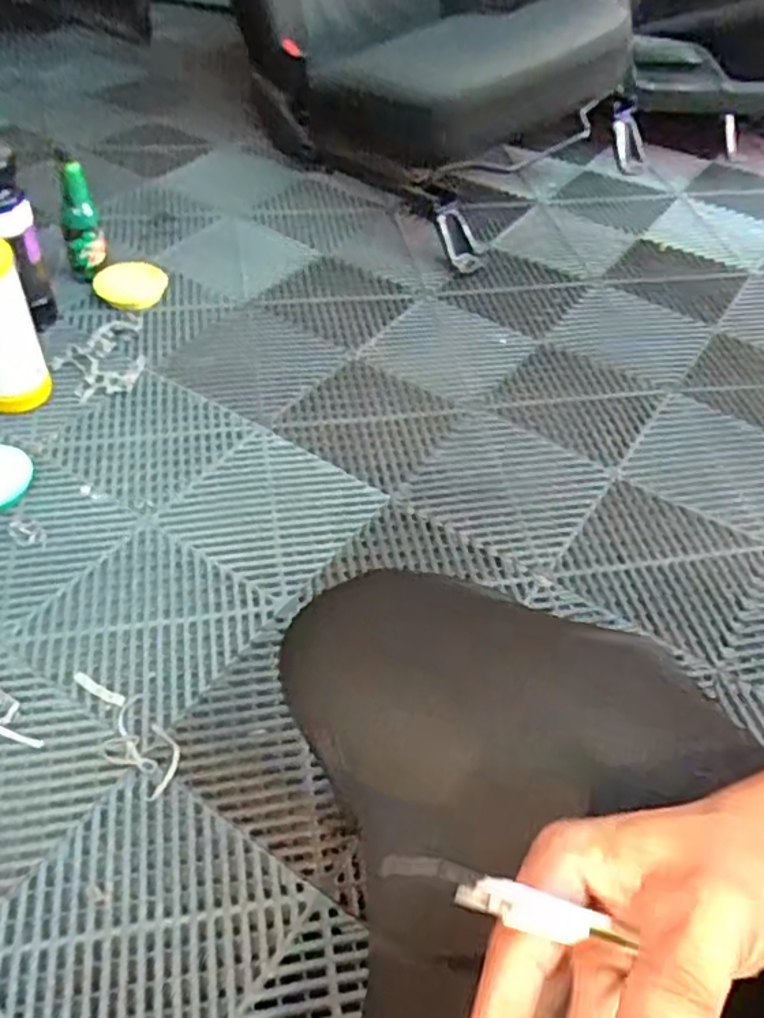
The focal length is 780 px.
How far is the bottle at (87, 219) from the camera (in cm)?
110.8
